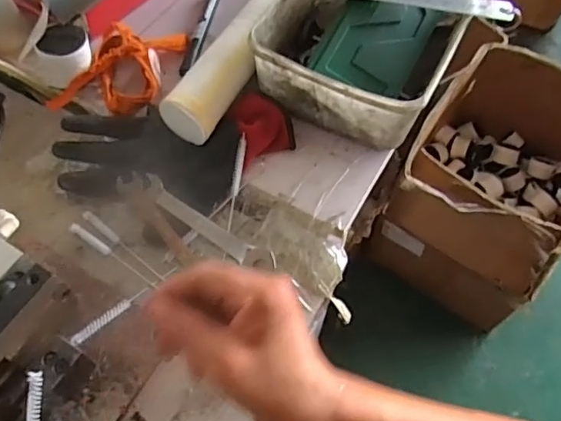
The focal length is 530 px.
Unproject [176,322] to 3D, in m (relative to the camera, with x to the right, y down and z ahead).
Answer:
(-0.064, 0.068, 0.328)

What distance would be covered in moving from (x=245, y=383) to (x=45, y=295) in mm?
180

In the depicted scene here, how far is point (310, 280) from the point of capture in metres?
0.448

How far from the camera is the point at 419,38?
1.658ft

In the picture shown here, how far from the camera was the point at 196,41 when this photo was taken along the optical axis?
1.844 feet

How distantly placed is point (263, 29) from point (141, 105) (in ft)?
0.457

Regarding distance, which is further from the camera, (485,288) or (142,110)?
(485,288)

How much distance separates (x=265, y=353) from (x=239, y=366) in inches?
0.64

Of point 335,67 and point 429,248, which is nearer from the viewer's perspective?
point 335,67

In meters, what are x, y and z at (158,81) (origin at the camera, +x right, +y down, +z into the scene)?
(-0.121, -0.127, 0.514)

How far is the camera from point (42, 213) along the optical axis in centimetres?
48.7

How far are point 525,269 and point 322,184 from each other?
607 millimetres

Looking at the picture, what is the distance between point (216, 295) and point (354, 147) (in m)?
0.236

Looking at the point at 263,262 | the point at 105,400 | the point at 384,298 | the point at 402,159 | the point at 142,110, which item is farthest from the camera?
the point at 384,298

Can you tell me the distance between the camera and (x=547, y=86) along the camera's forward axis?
1142 millimetres

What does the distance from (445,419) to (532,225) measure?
66.9 centimetres

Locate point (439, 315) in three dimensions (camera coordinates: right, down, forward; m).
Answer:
(0.351, 0.229, 1.178)

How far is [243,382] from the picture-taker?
0.310 meters

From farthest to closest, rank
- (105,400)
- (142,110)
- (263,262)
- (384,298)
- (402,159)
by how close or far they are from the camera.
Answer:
(384,298) → (402,159) → (142,110) → (263,262) → (105,400)

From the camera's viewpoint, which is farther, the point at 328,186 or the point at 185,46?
the point at 185,46

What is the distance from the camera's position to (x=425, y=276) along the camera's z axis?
1.143 meters

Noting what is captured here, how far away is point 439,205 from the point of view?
3.108ft

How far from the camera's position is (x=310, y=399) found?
0.321 metres
